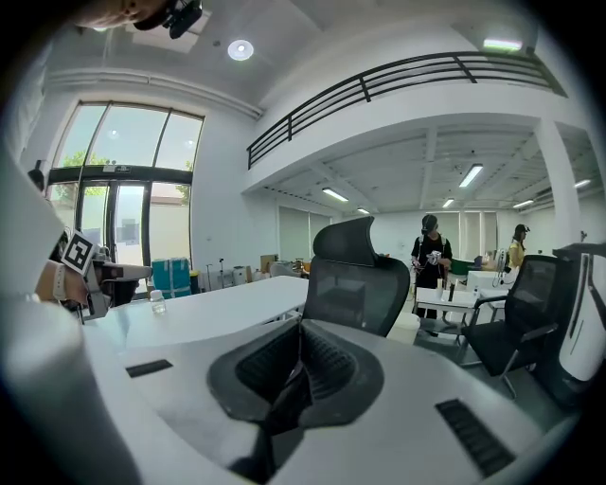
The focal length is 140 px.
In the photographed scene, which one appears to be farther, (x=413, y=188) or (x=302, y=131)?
(x=413, y=188)

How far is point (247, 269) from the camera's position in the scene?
137.80 inches

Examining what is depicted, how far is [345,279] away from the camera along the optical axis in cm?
54.0

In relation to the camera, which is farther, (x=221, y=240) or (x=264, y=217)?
(x=264, y=217)

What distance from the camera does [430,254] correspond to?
55.39 inches

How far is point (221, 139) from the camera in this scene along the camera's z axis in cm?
273.1

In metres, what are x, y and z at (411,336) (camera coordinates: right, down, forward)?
(0.853, 0.698, 0.856)

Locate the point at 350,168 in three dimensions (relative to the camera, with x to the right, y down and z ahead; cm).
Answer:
(99.8, -167.3, 267.7)

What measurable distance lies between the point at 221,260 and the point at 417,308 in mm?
3222

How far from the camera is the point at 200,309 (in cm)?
62.5

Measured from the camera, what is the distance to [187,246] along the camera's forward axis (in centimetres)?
263.5

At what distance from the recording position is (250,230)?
3.551 metres

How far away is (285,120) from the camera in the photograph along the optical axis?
7.698 feet

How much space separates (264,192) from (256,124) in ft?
6.895

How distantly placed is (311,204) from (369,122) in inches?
159.07

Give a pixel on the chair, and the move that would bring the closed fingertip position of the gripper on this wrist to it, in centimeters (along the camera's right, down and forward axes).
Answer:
[355,276], offset (19.6, 4.8, 38.7)

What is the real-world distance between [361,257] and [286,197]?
4.327m

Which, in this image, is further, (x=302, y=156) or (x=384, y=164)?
(x=384, y=164)
